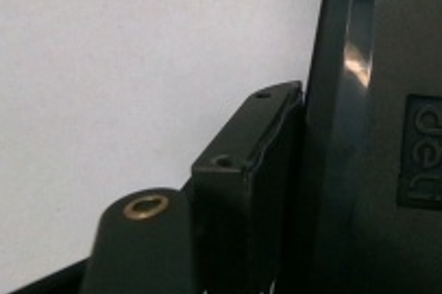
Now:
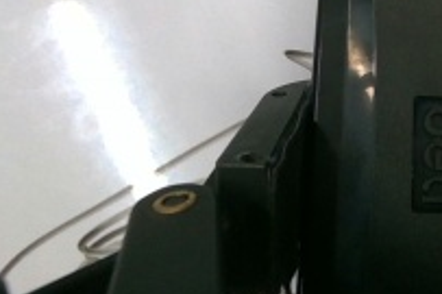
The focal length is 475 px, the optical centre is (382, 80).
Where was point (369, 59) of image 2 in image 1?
moved
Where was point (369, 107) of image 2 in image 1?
moved
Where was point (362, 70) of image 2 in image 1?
moved
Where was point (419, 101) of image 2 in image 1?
moved
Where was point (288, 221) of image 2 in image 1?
on the gripper
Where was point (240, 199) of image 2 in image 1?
on the gripper
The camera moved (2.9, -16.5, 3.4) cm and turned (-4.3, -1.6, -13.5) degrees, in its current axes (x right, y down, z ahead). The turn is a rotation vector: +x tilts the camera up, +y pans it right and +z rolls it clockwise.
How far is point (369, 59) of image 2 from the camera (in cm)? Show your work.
Same point in image 1: it moved, so can't triangulate
Depth: about 8.1 cm
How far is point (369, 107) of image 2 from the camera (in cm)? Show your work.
Same point in image 1: it moved, so can't triangulate
Depth: about 7.9 cm
